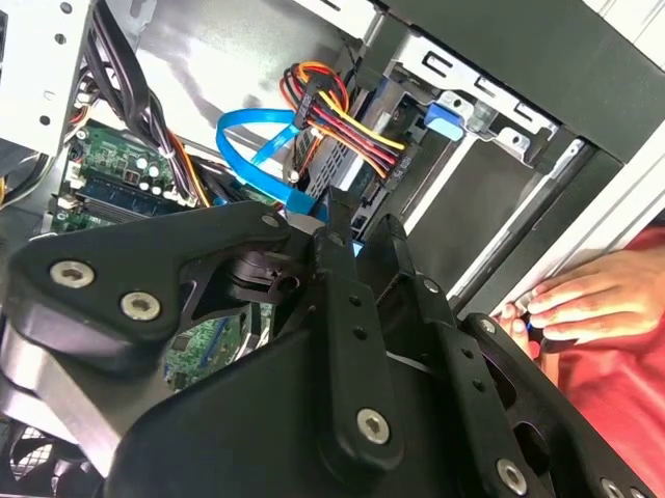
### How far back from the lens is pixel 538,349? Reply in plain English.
489 millimetres or so.

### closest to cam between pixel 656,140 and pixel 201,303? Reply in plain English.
Should be pixel 201,303.

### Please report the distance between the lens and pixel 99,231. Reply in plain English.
Pixel 99,231 sits about 82 millimetres away.

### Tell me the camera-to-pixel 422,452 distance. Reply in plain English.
74 millimetres or so.

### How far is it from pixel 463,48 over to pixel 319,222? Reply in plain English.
84 millimetres

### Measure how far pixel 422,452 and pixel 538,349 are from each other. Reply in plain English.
Around 483 millimetres, point to point.

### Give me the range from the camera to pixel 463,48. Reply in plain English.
I'd say 148 millimetres.

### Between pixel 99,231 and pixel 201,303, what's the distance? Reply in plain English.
~33 millimetres

